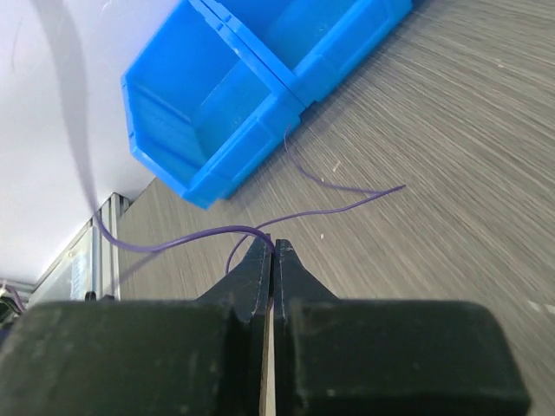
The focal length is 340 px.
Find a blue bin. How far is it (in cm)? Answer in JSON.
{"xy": [209, 112], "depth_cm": 49.6}
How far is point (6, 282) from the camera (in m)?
0.64
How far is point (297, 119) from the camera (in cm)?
33.7
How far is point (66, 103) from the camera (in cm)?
47.9
